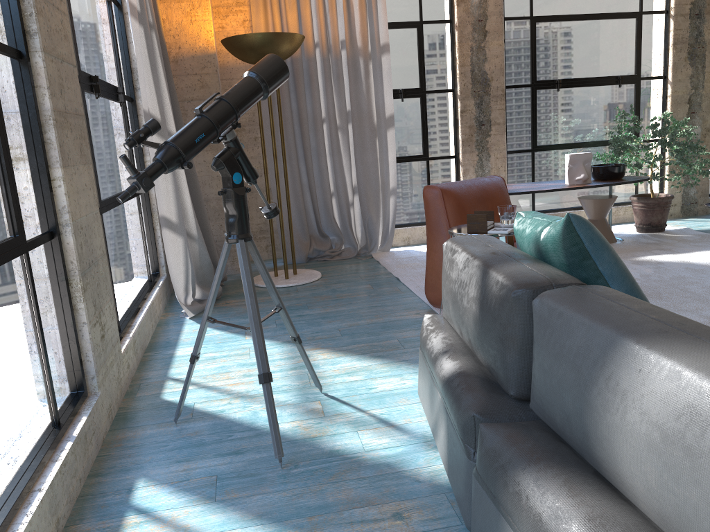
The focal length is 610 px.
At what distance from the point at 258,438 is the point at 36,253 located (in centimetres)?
102

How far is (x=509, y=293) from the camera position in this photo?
5.30 ft

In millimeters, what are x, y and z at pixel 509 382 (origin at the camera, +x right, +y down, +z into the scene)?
(412, 310, 1644)

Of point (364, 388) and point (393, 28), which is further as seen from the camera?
point (393, 28)

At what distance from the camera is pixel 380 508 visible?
1821 millimetres

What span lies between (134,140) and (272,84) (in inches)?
21.9

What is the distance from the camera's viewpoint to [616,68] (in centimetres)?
612

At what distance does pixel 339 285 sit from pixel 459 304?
2.63 m

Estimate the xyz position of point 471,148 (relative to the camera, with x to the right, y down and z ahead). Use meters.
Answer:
(1.12, -1.13, 5.92)

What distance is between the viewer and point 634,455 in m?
1.08

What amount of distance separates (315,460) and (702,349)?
4.60ft

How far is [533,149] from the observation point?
6.12 m

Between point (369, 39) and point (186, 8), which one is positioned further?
point (369, 39)

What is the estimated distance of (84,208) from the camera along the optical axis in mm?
2470

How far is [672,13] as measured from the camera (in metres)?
6.06

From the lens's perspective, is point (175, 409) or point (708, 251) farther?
point (708, 251)

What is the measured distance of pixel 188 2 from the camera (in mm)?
4776

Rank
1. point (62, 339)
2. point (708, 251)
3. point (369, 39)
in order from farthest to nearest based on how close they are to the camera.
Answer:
point (369, 39), point (708, 251), point (62, 339)

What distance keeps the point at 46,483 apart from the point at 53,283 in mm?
744

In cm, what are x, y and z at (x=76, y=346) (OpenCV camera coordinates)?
(-105, 31, 232)

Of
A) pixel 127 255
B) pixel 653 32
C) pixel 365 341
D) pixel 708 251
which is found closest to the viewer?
pixel 365 341

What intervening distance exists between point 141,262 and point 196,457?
208cm

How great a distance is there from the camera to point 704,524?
36.6 inches
